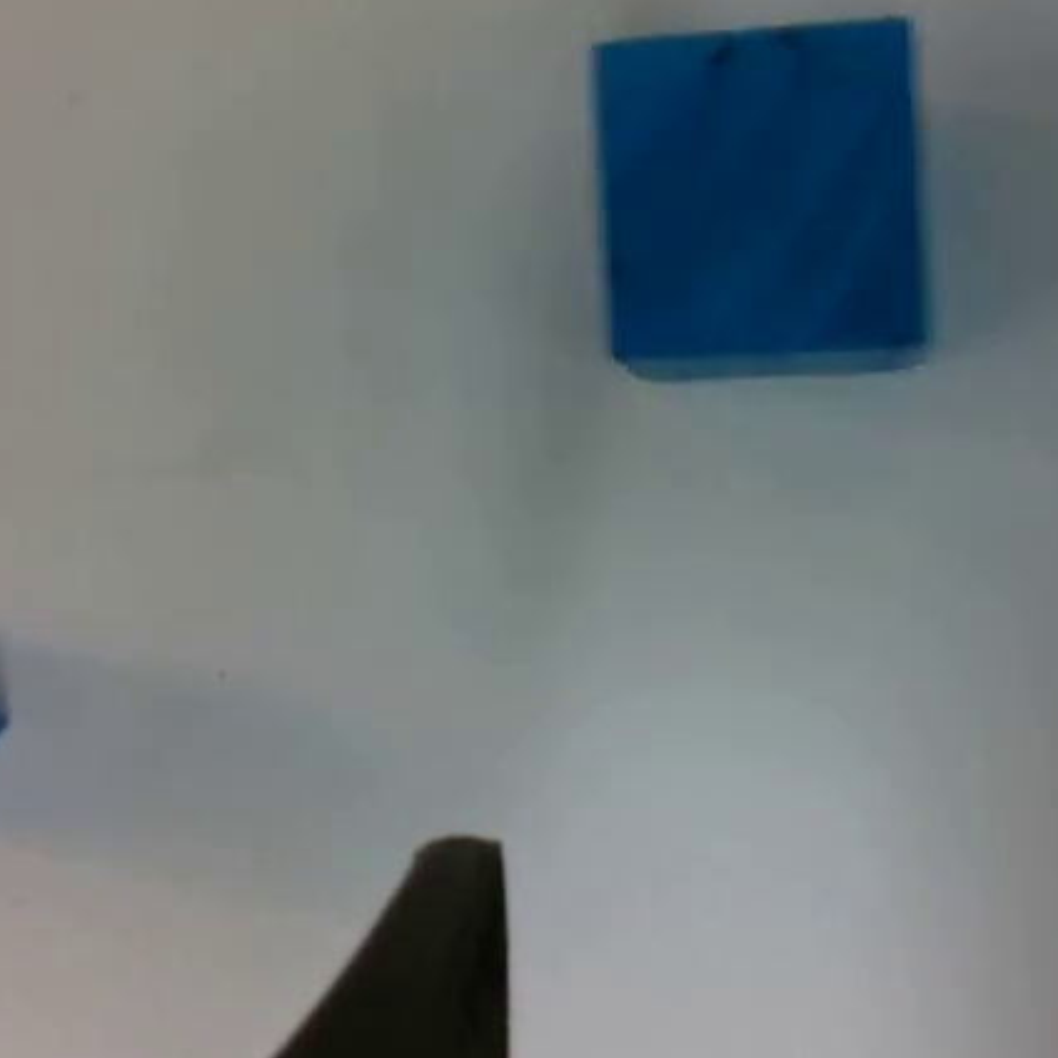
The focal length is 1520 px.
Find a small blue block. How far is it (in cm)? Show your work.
Location: (757, 150)
Edge pixels: (752, 30), (771, 369)
Size in pixels = √((771 - 752)² + (369 - 30)²) = 340 px
Physical size ≈ 5.1 cm
Distance = focal length · physical size / size in pixels = 1520 · 5.1 / 340 = 22.8 cm
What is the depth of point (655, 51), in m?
0.23
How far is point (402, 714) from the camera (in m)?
0.29
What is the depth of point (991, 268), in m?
0.28
